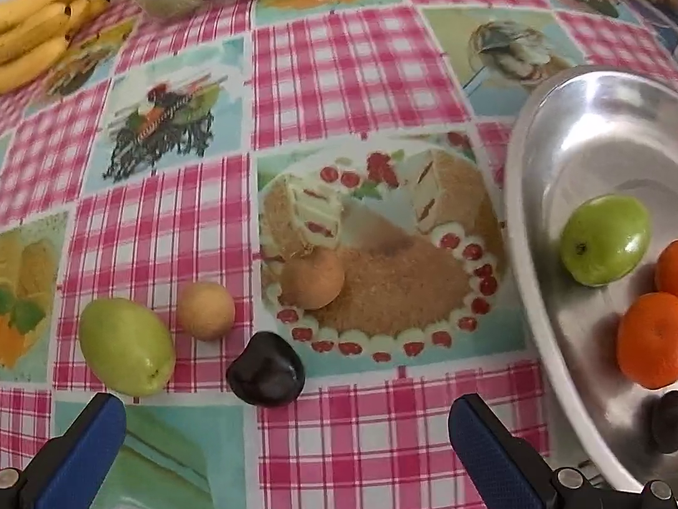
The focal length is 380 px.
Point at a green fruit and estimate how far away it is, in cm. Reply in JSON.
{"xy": [604, 238], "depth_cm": 11.0}
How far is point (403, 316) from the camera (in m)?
0.152
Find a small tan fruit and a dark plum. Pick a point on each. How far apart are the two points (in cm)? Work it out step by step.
Small tan fruit: pixel (206, 311), depth ~ 15.2 cm
Dark plum: pixel (266, 369), depth ~ 13.7 cm
Difference in the image plane ~ 3.2 cm
Depth difference = 15.2 - 13.7 = 1.5 cm
Distance = sqrt(difference in the image plane**2 + depth difference**2) = sqrt(3.2**2 + 1.5**2) = 3.5 cm
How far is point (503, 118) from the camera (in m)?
0.169
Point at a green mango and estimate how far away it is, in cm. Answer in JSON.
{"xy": [126, 336], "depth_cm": 14.2}
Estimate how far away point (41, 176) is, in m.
0.246
